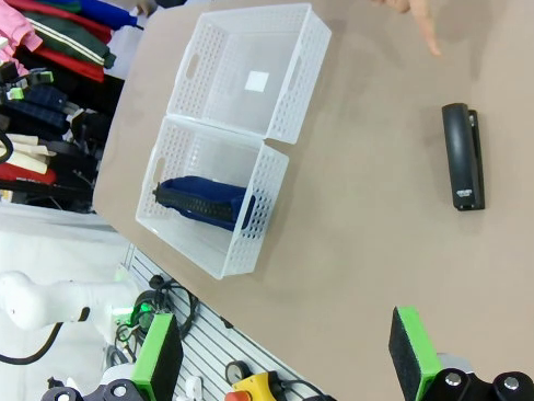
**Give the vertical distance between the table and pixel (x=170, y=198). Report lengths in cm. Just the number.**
9.4

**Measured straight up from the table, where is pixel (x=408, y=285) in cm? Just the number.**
0.0

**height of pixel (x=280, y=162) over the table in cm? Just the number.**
2.0

